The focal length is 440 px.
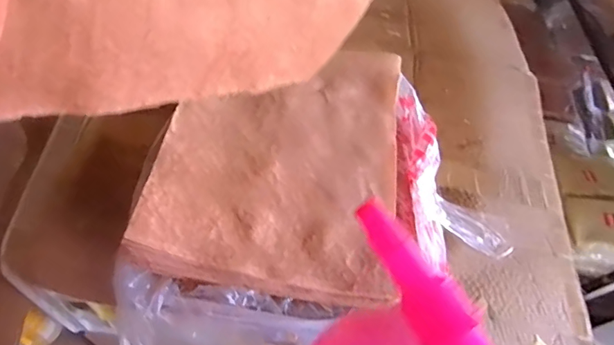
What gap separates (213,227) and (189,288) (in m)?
0.083

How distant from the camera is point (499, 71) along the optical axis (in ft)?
2.655

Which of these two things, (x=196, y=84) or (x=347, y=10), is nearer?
(x=196, y=84)

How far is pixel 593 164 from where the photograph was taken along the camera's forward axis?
1.576 meters

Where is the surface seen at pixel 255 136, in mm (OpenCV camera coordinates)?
(-72, -50, 600)

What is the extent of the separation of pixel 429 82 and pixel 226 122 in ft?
1.271

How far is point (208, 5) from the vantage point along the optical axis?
1.177ft

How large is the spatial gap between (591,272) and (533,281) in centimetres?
107.7

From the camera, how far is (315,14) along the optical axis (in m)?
0.467

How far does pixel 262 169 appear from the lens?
57.4 centimetres

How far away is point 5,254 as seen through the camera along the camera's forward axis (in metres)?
0.540

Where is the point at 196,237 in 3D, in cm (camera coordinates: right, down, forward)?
(-12.9, 7.5, 49.6)

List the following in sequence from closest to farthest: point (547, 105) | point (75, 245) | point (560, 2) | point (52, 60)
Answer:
1. point (52, 60)
2. point (75, 245)
3. point (547, 105)
4. point (560, 2)

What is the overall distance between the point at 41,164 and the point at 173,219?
0.266 meters

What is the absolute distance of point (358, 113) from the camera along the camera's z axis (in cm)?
64.4

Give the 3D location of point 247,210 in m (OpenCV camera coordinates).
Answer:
(-0.074, 0.046, 0.534)

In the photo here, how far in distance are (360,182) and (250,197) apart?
14.6cm

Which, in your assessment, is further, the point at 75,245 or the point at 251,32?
the point at 75,245

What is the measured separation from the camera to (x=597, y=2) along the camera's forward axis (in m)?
1.385

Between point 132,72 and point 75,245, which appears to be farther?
point 75,245

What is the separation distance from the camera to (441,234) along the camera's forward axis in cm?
59.8

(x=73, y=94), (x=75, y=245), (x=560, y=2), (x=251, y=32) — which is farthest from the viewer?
(x=560, y=2)

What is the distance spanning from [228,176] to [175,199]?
0.075m
